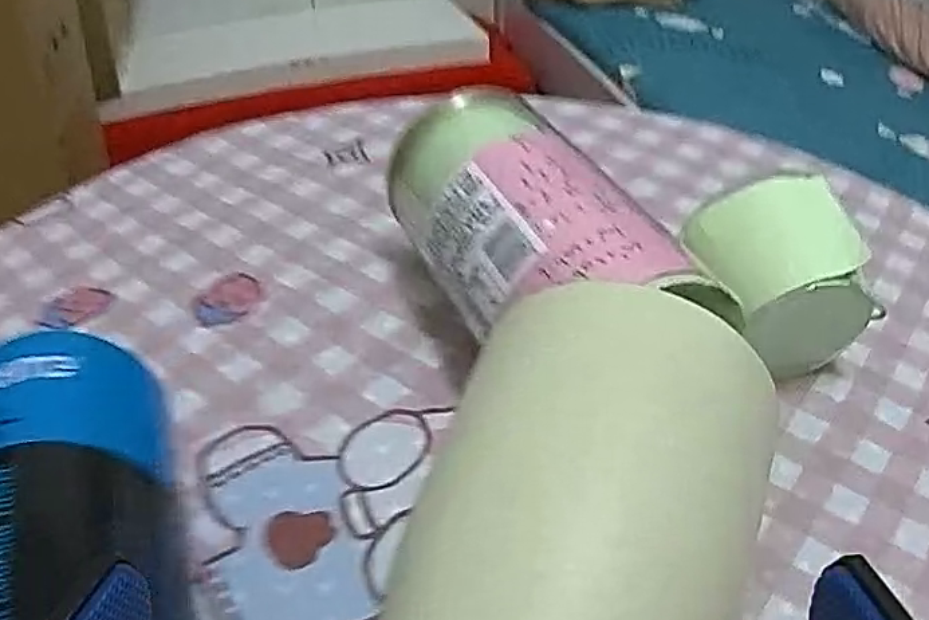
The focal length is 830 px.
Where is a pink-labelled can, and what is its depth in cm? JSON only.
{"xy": [508, 212], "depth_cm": 24.3}
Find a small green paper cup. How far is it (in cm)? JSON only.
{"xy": [783, 243], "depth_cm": 24.9}
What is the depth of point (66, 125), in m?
0.946
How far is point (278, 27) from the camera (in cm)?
147.5
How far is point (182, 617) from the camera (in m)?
0.164
